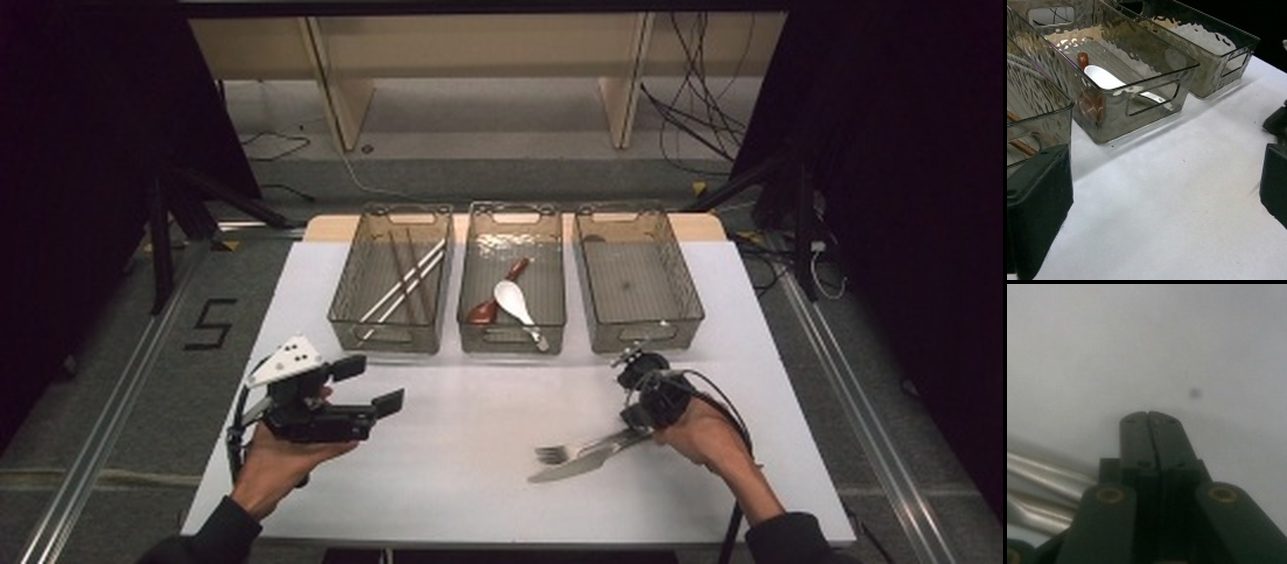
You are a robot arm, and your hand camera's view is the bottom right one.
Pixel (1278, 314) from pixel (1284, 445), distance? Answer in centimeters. 4.2 cm
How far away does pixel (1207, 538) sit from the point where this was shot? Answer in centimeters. 6.6 cm
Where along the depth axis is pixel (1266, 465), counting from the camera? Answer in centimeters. 11.3 cm
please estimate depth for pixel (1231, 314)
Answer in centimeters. 11.2 cm
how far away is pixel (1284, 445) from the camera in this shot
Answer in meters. 0.114 m
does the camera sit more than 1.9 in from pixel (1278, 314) yep
